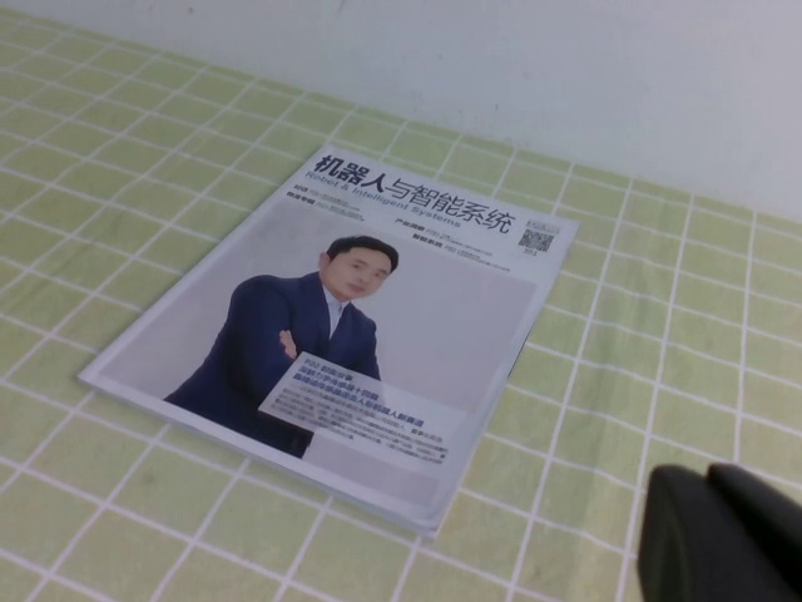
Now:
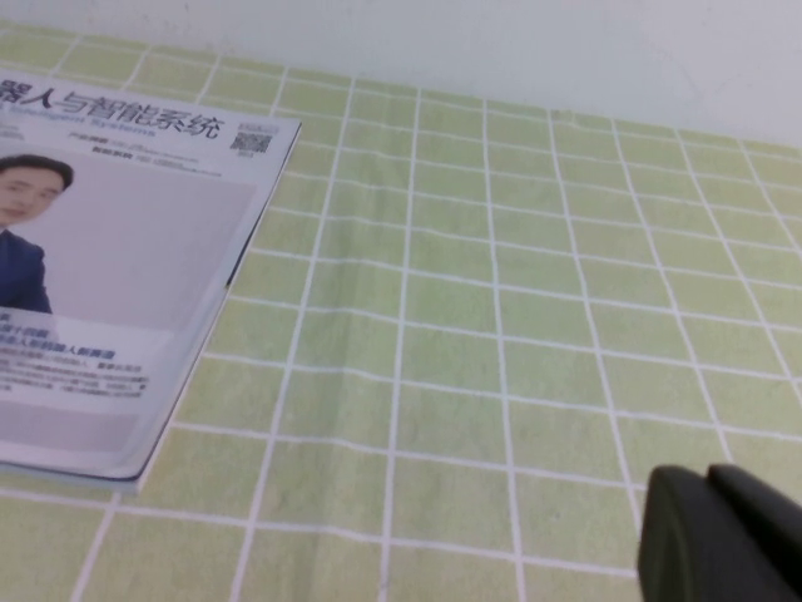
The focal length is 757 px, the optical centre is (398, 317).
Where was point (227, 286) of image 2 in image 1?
[508, 377]
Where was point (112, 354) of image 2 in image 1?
[421, 423]
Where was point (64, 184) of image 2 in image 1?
[392, 267]
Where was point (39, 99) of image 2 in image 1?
[374, 183]
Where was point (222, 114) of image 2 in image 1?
[514, 210]
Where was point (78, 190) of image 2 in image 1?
[401, 272]
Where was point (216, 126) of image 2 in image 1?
[508, 221]
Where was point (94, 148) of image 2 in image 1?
[414, 235]
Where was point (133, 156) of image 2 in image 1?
[442, 245]
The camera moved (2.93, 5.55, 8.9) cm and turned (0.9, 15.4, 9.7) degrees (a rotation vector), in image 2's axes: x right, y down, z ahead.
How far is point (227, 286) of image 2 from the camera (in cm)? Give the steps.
Same point in image 1: (508, 377)
Lens distortion: small
Corrected for the turn = (508, 377) rotated by (-0.9, -15.4, -9.7) degrees = (314, 387)
Shift in y = 387 - 286 = 101 px
Pixels from centre = 387 - 317 = 70 px
Depth = (focal length * move down - pixels from centre * move ahead) / shift = (757 * 5.55 - 70 * 8.9) / 101 = (4201.35 - 623) / 101 = 3578.35 / 101 = 35.4 cm
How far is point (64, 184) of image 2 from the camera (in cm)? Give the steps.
Same point in image 1: (392, 267)
Lens distortion: small
Corrected for the turn = (392, 267) rotated by (-0.9, -15.4, -9.7) degrees = (176, 297)
Shift in y = 297 - 184 = 113 px
Pixels from centre = 297 - 317 = -20 px
Depth = (focal length * move down - pixels from centre * move ahead) / shift = (757 * 5.55 - (-20) * 8.9) / 113 = (4201.35 - (-178)) / 113 = 4379.35 / 113 = 38.8 cm
